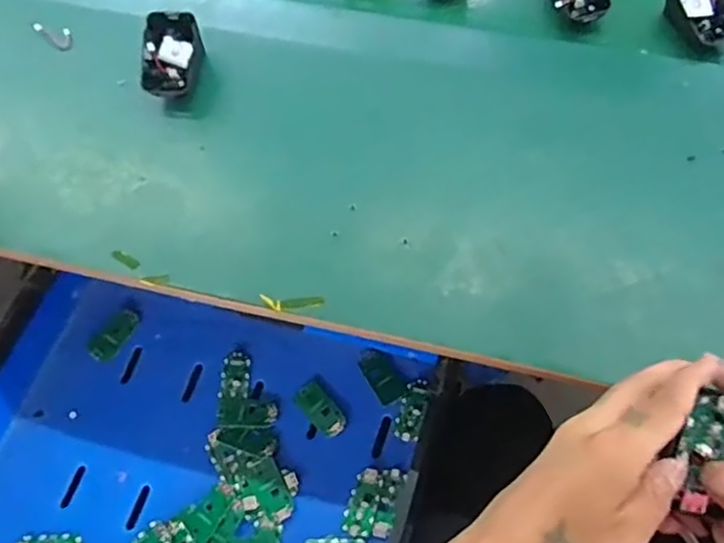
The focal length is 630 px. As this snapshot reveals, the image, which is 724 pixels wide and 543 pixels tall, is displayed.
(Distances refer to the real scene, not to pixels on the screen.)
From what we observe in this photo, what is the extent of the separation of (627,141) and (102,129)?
1.439 ft

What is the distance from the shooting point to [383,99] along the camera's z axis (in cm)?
52.1

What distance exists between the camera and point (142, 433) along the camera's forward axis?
68.8cm

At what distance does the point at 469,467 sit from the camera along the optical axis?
2.085 ft

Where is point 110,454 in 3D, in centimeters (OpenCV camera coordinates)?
(-26.2, 19.5, 68.2)

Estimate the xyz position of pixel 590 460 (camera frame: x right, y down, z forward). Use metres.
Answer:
(0.102, 0.084, 0.266)

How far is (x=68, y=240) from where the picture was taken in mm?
528

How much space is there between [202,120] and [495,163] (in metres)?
0.251

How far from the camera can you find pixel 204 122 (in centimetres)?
55.7

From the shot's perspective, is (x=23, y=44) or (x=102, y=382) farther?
(x=102, y=382)

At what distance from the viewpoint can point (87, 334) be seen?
0.721m

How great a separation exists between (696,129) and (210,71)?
1.337ft

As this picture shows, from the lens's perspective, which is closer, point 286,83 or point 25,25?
point 286,83

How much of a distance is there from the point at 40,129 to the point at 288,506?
1.345 feet

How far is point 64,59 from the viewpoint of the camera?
608 mm

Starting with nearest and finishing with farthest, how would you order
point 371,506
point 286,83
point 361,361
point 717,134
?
point 717,134, point 286,83, point 371,506, point 361,361

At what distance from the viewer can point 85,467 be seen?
26.66 inches

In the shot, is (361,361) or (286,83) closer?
(286,83)

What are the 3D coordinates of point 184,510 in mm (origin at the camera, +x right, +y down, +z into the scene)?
(-175, 239, 631)

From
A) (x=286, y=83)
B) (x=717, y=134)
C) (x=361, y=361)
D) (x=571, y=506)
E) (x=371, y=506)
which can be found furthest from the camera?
(x=361, y=361)

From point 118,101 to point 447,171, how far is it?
0.294 m

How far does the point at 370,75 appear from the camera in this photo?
1.727 ft

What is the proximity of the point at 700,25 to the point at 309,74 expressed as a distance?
34.3 centimetres
